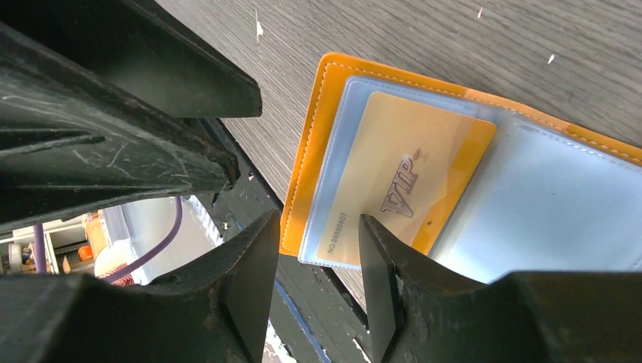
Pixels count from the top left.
Tell me which way, left or right, the TCP should go for the gold card at pixel (420,145). Answer: Right.
